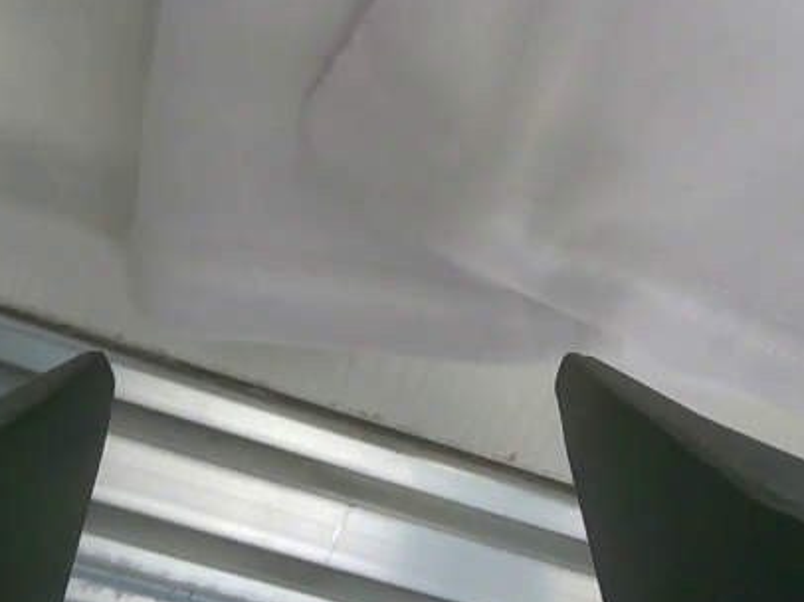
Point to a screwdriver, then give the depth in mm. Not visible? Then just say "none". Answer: none
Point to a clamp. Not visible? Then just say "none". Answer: none
